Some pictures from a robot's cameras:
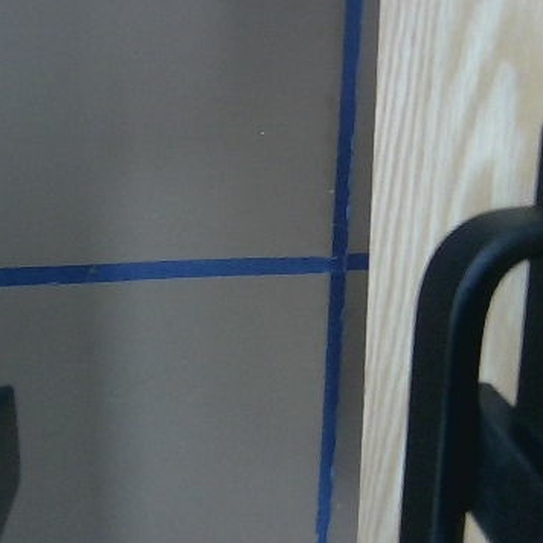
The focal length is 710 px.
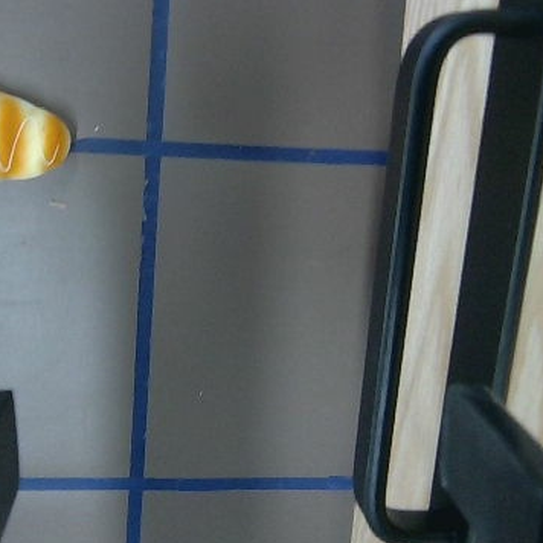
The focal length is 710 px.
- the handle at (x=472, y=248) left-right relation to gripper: Right.
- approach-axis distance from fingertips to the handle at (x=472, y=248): 9 cm.
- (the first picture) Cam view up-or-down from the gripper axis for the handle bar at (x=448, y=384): Up.
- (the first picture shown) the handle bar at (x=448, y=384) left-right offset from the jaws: 4 cm to the right.
